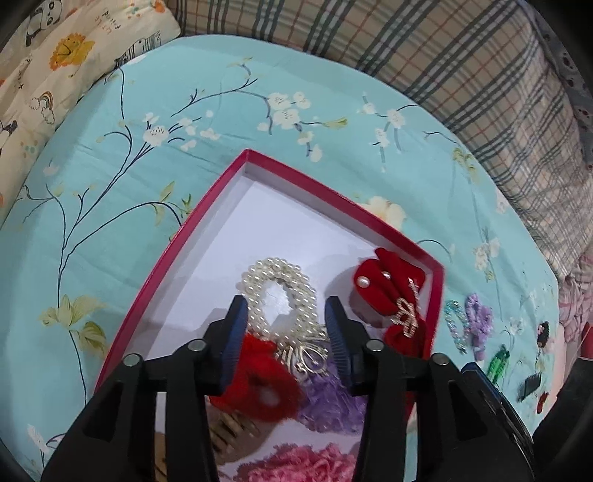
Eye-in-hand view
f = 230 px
Estimate the camera's range to the surface at (169, 76). [inches]
approx. 7.0 inches
How far are the surface at (169, 76) and the surface at (268, 67) from each other? [inches]
approx. 4.4 inches
From the surface at (111, 218), how far is the surface at (126, 311)? [inches]
approx. 2.9 inches
Check whether the surface at (268, 67) lies at a greater depth than the surface at (288, 175). Write 1 for yes and 0 for no.
1
